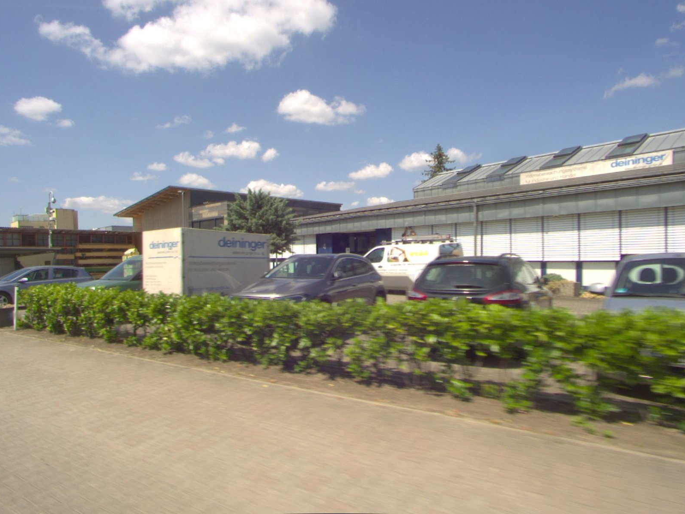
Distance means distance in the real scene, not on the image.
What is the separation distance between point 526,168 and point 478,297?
2024cm

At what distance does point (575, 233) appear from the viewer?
45.5 ft

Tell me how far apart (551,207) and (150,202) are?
46158mm

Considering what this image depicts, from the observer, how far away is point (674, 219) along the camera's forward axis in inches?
473

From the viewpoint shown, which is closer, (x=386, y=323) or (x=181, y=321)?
(x=386, y=323)

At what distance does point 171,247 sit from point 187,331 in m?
2.82

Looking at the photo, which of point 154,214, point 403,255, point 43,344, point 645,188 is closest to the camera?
point 43,344

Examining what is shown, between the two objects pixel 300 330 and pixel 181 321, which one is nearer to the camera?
pixel 300 330

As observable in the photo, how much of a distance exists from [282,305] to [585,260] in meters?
11.9

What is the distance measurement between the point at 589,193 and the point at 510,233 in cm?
287

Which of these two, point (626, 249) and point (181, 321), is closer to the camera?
point (181, 321)

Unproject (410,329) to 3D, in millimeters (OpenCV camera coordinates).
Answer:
(743, 770, 4640)

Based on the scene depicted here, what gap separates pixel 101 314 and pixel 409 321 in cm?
598

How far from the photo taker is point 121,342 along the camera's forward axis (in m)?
7.73

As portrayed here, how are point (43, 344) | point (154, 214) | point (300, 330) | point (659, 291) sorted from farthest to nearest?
point (154, 214) > point (43, 344) > point (659, 291) > point (300, 330)

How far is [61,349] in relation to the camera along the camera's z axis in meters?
7.17

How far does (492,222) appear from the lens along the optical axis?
52.3ft

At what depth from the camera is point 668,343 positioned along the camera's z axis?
3.30m

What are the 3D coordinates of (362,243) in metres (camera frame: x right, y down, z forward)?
(1.13, -0.77, 24.46)

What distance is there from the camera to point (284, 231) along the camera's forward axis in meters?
19.9

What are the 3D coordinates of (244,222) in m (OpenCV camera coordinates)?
(-4.53, -1.54, 19.31)

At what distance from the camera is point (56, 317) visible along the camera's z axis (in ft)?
28.8

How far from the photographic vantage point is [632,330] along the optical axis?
3.62 meters
